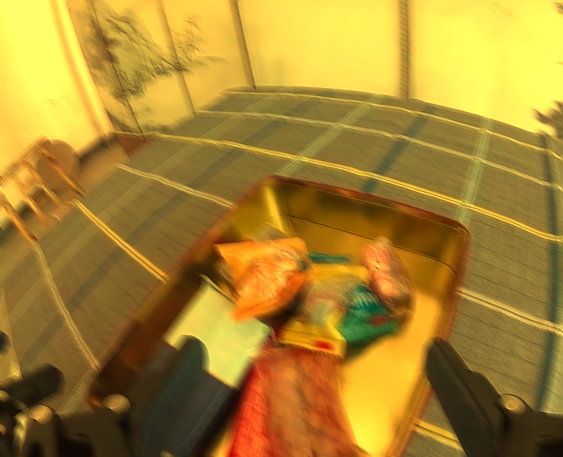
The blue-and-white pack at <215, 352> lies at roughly 17.1 cm from the camera.
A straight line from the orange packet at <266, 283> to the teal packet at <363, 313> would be 6.3 cm long.
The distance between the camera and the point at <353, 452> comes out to 10.8 cm.
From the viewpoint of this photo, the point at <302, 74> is 78.1 cm away.
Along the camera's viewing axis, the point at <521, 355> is 14.8 cm out.
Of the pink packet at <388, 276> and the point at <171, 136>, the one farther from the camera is the point at <171, 136>.
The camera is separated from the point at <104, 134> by 262.1 cm.
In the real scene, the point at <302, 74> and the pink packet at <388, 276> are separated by 76.2 cm, point to point.
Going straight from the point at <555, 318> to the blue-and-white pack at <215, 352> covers 25.7 cm.
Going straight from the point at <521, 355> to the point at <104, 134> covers 337.0 cm.
